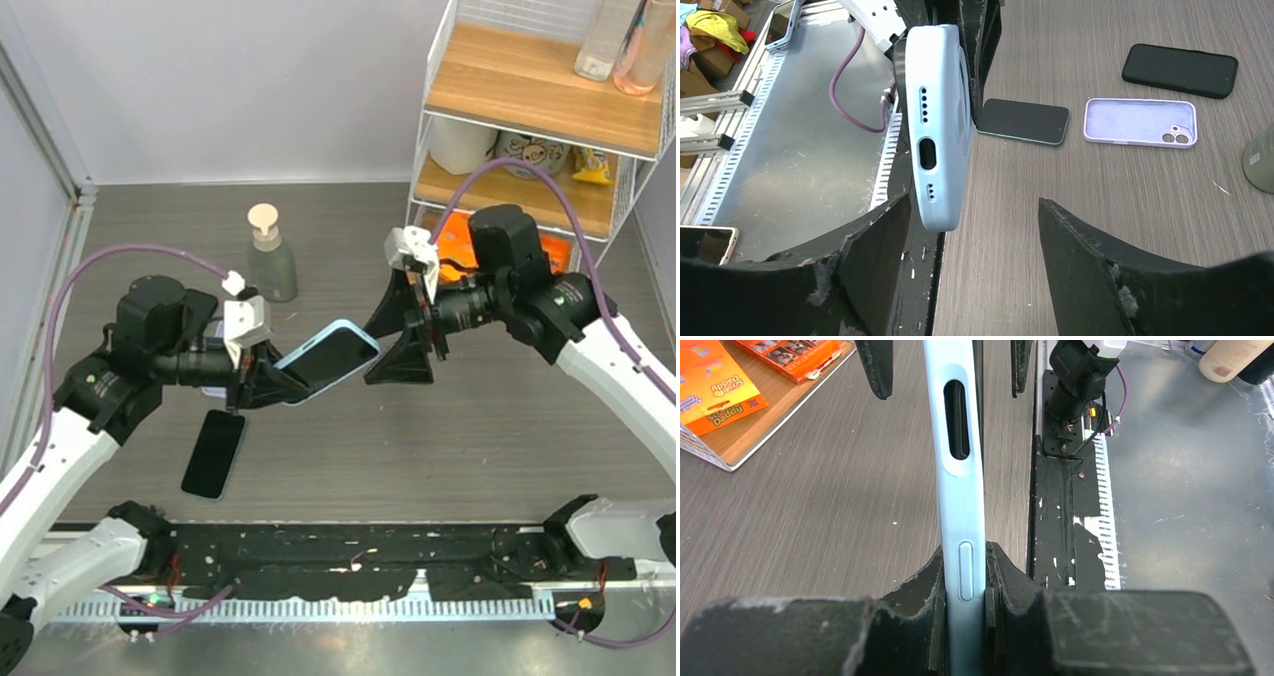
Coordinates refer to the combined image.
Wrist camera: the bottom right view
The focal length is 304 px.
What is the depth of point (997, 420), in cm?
52.8
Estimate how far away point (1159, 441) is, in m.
0.556
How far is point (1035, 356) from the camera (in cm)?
61.0
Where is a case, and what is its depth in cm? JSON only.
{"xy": [964, 516], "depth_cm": 7.9}
